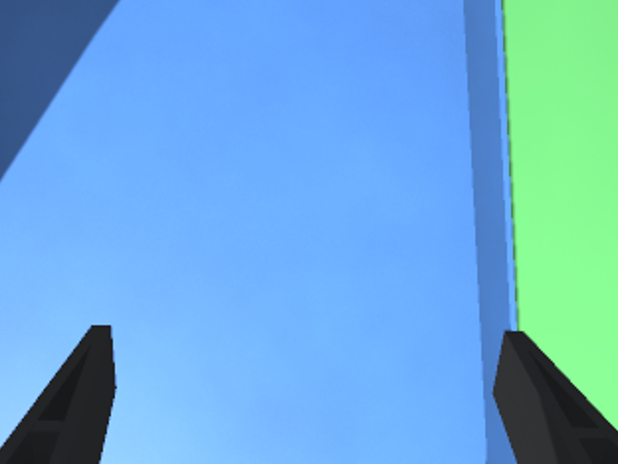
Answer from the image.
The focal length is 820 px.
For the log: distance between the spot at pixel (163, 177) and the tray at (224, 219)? Around 0.025 metres
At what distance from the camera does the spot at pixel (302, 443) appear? Around 0.289 metres
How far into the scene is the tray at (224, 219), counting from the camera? Around 0.278 metres
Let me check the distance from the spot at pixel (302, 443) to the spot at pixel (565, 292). Around 0.113 metres
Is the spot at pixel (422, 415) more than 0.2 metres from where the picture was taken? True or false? True
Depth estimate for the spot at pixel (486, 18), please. Around 0.276 metres
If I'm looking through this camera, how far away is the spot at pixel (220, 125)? Around 0.276 metres
